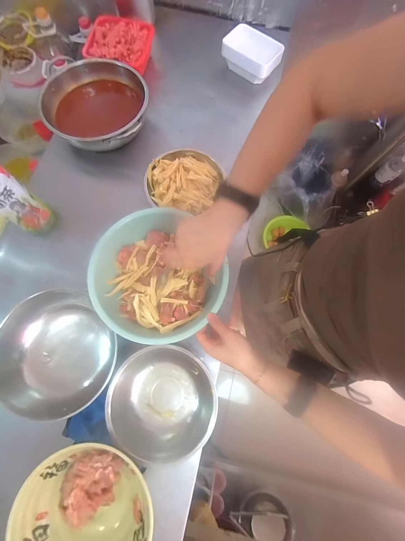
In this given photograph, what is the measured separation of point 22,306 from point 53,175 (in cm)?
38.5

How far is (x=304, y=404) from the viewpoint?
330 millimetres

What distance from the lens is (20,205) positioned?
47.0cm

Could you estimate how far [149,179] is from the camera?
54.7 cm

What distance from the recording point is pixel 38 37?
33.23 inches

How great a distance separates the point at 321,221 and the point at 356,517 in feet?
4.344

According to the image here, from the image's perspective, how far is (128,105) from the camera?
66.9 cm

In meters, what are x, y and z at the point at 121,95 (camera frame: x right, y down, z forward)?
(-0.231, -0.498, 0.655)

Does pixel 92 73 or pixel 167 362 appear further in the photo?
pixel 92 73

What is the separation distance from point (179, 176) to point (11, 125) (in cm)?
74.2

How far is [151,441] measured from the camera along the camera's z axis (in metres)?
0.448

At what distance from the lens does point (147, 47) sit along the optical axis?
66.0cm

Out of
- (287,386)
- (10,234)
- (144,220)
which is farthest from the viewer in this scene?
(10,234)

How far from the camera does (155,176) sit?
1.742 ft

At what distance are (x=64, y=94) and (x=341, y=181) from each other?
50.37 inches

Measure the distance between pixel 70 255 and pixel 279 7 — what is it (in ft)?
3.298

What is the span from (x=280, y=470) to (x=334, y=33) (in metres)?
1.725

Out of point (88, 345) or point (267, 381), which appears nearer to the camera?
point (267, 381)

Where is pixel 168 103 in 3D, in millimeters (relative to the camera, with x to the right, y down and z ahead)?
(-102, -502, 689)

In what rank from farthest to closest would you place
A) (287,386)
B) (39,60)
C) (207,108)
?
1. (39,60)
2. (207,108)
3. (287,386)

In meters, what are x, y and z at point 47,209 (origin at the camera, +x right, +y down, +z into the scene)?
(-0.359, -0.143, 0.532)

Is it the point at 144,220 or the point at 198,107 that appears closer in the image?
the point at 144,220

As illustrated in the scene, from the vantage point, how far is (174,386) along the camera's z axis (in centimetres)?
49.6
